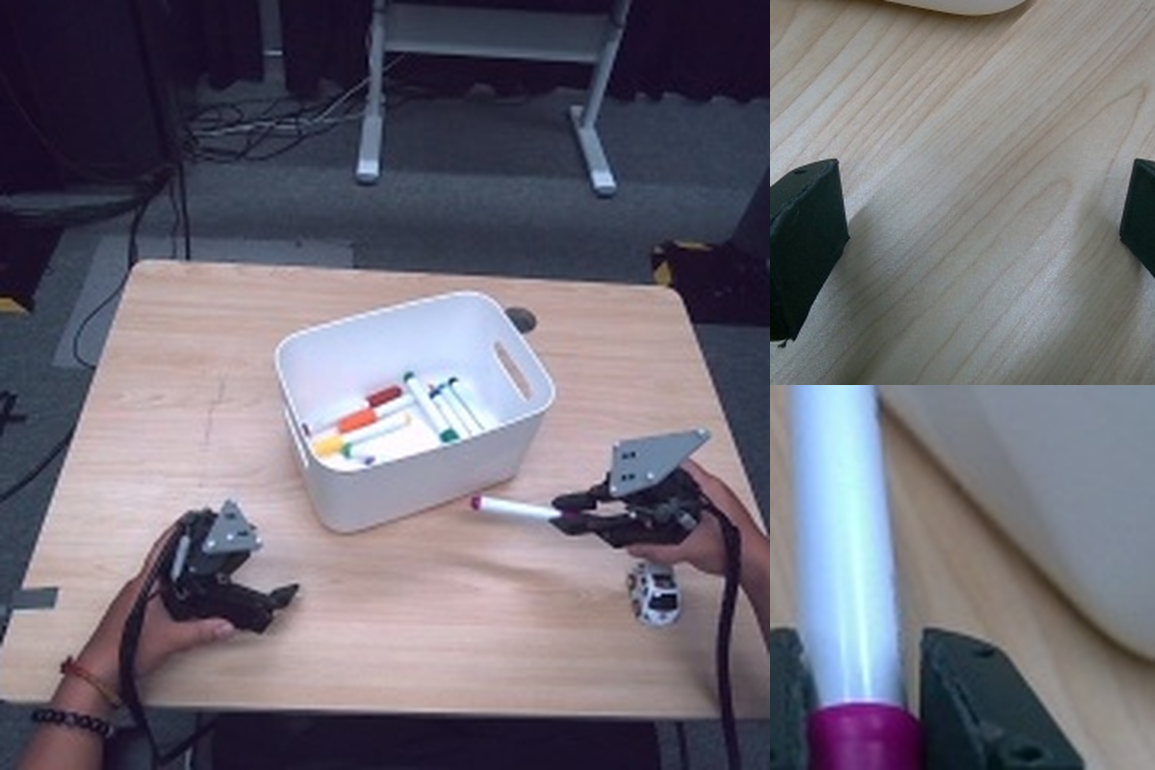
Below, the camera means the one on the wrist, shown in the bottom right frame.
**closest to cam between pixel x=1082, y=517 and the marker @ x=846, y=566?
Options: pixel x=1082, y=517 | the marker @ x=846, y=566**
the marker @ x=846, y=566

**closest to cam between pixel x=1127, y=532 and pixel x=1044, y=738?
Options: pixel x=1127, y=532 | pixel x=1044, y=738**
pixel x=1044, y=738

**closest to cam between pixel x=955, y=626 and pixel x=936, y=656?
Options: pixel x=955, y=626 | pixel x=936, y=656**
pixel x=936, y=656

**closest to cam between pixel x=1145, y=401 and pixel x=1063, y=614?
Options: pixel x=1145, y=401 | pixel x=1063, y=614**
pixel x=1145, y=401

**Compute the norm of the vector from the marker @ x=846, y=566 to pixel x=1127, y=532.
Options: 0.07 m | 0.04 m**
0.07 m

